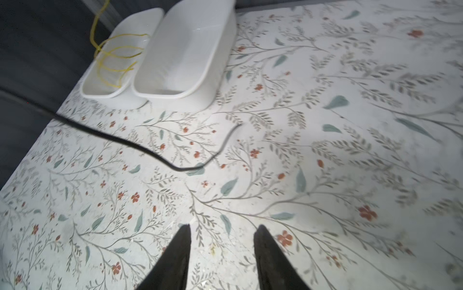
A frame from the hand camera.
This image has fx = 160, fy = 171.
**State the lateral offset of the white bin near column 177, row 77 with respect to the gripper tips. I need it in centimetres. Reply in plain English.**
9.7 cm left, approximately.

**How far past the fingertips, in the pointing direction, is the white bin near column 177, row 77 (centimetres)? Reply in plain English.**
Around 32.3 cm to go.

